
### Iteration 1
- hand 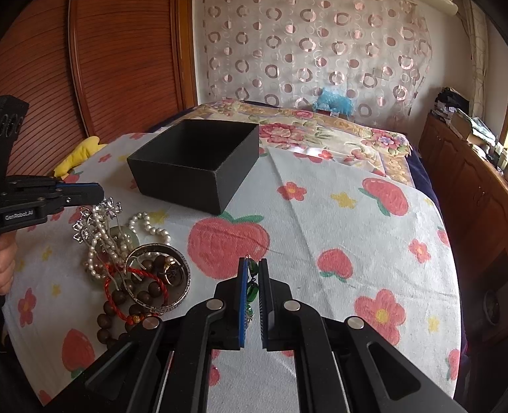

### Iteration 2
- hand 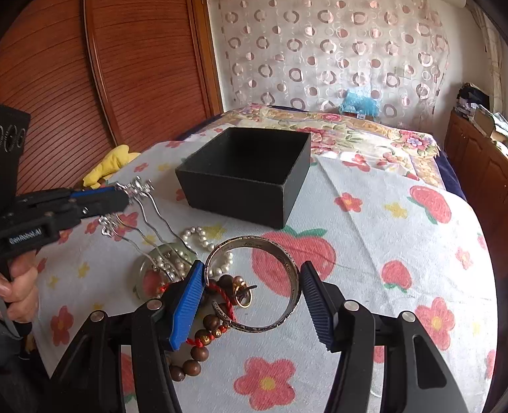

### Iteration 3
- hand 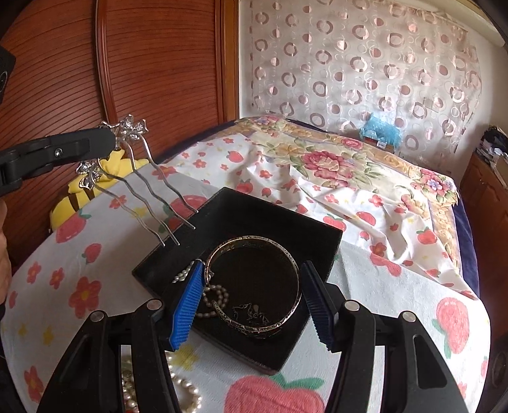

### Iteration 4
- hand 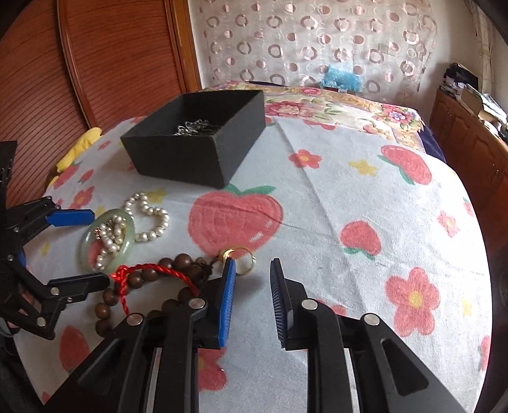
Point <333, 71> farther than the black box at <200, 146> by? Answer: about 53.2 in
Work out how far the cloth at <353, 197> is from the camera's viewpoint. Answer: about 6.8 in
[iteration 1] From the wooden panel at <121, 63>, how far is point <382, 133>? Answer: about 61.3 in
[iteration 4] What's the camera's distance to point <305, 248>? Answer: about 5.6 in
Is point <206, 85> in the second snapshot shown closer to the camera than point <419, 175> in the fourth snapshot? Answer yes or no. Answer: no
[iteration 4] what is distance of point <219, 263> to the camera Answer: about 5.3 in
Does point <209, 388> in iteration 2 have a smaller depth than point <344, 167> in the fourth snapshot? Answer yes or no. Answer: yes
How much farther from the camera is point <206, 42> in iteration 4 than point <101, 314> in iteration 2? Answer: 62.0 in
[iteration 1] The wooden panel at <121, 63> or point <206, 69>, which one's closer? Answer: the wooden panel at <121, 63>
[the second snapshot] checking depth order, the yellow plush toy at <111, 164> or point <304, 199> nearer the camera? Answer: point <304, 199>
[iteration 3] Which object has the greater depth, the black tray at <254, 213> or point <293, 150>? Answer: point <293, 150>
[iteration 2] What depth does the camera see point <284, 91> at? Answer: about 73.4 in
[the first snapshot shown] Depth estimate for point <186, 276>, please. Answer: about 6.0 in
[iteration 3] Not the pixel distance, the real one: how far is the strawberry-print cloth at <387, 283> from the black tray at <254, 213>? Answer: about 6.6 in
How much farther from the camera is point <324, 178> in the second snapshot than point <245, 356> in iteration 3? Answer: 7.0 in
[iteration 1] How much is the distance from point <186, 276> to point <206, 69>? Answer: about 94.2 in
